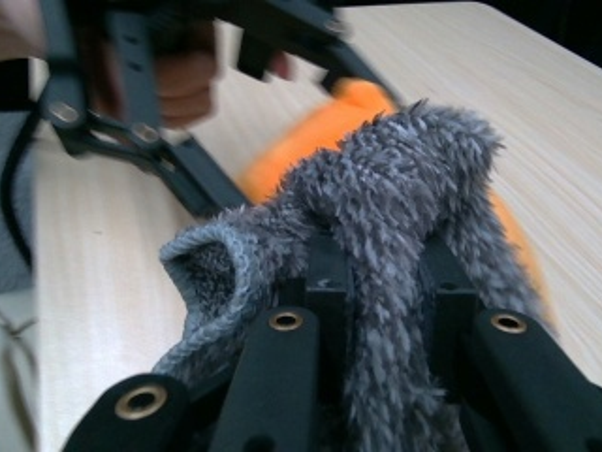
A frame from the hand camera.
Seen from the camera, the grey fuzzy cloth at (386, 189) lies at a depth of 0.081 metres.
Seen from the camera, the point at (49, 289) lies at a depth of 0.222 metres.
The range from the camera to the orange plush toy at (330, 123) is 0.136 metres.
The real-world distance between the orange plush toy at (330, 123) and the point at (87, 240) is approximately 0.177 metres.
The z-distance from the camera to the point at (414, 373) is 0.071 metres.
